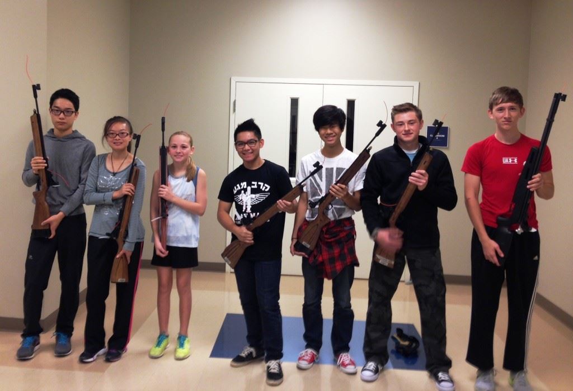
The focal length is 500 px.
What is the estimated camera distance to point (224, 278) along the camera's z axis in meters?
4.67

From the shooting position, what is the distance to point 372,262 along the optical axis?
2.59 meters

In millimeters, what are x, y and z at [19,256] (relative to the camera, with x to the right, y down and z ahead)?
(-1646, 375, 3109)

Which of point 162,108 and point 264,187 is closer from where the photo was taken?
point 264,187

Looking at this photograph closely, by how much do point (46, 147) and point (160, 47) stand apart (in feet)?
7.38

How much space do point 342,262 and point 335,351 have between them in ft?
1.80

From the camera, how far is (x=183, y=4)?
4.68 m

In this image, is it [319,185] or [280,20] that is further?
[280,20]

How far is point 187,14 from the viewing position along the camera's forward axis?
4684 millimetres

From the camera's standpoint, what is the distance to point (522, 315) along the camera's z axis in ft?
8.04

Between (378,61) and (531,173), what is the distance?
2638 millimetres

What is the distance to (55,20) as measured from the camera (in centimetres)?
327

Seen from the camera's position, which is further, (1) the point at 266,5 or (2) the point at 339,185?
(1) the point at 266,5

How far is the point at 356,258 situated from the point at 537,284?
0.88 meters

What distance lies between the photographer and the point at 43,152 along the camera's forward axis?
266cm

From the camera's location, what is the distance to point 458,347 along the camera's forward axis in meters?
3.13

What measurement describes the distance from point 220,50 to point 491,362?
3.51 metres

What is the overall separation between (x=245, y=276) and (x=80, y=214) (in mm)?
1013

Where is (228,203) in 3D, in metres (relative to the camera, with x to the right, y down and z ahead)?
(-0.31, 0.04, 2.66)

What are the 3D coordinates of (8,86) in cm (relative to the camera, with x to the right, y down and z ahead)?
(-167, -66, 302)

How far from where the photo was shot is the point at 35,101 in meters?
2.87
